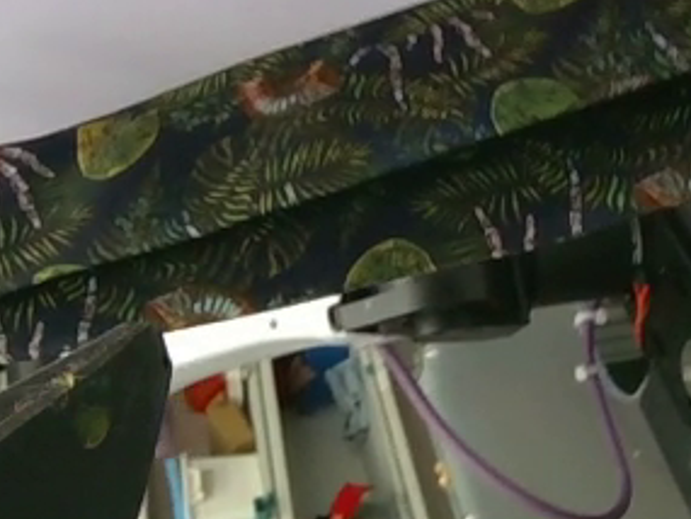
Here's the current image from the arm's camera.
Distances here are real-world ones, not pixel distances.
distance from the point at (510, 112) to the point at (503, 321) ... 28.3 cm.
the point at (10, 498) depth (from camera) ... 10.4 cm.
the point at (330, 280)/the point at (539, 323) closer to camera ... The point at (330, 280).
the point at (42, 401) distance from viewpoint ... 11.3 cm.
